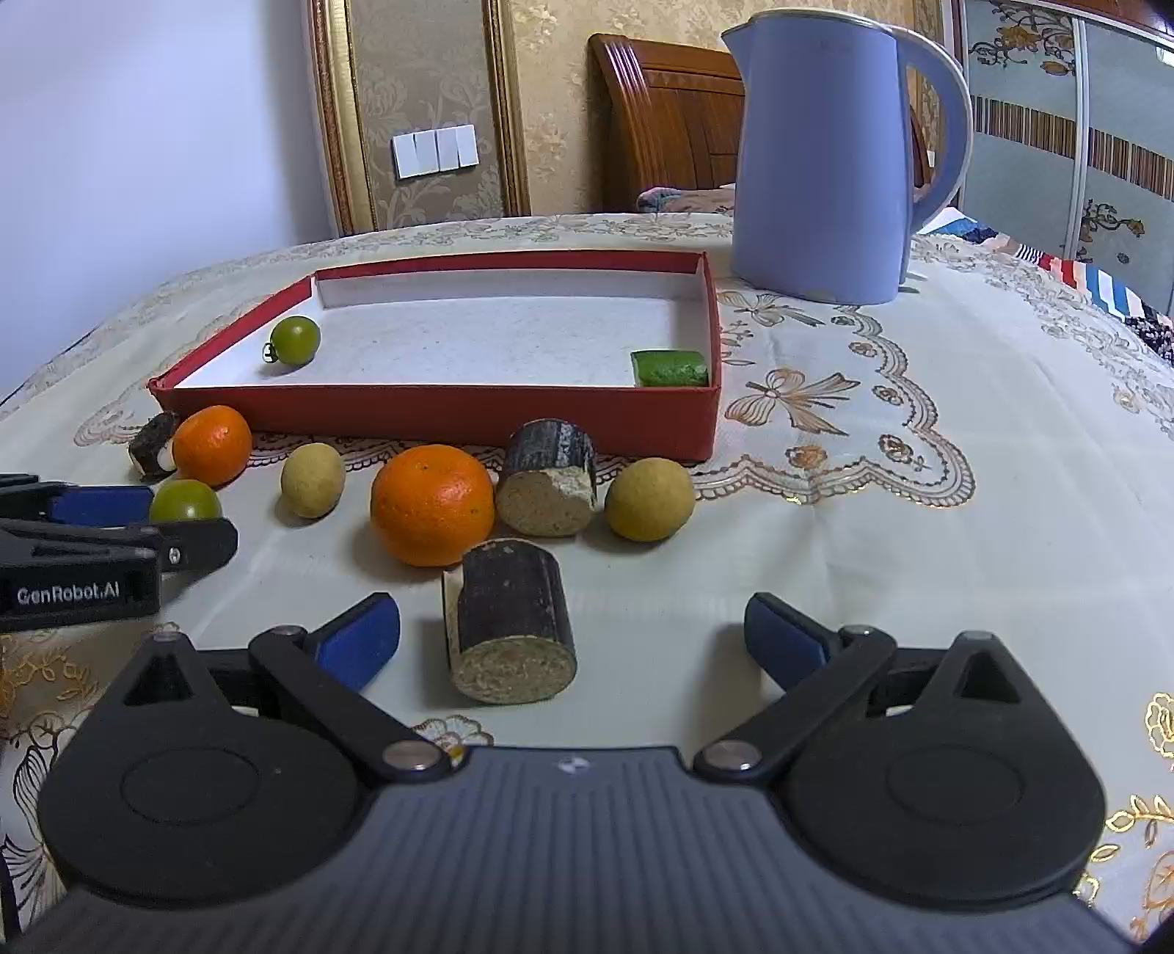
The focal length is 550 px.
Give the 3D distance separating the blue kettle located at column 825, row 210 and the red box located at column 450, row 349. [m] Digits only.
0.284
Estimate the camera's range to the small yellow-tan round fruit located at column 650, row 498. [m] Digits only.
0.176
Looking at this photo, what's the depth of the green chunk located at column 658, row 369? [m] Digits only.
0.223
